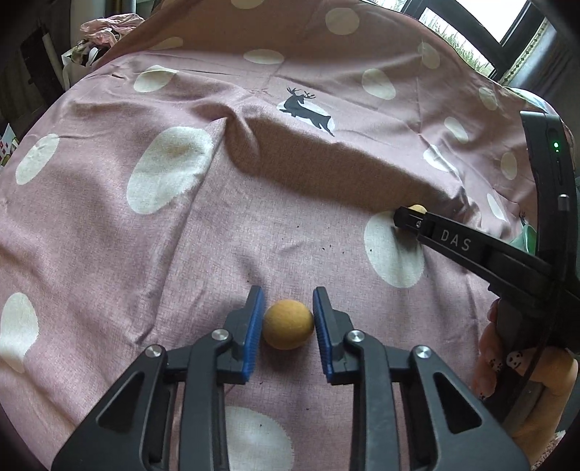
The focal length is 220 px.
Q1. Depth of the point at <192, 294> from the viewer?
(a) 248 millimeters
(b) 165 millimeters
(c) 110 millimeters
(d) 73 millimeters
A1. c

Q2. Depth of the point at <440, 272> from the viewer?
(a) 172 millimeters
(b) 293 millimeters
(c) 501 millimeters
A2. a

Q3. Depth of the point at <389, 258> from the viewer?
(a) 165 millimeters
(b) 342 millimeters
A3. a

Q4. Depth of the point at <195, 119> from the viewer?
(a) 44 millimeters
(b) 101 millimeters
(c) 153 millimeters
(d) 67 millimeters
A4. c

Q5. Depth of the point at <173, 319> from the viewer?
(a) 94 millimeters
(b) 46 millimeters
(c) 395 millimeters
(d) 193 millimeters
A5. a

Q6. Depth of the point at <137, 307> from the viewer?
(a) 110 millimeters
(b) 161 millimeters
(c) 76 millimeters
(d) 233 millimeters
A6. c

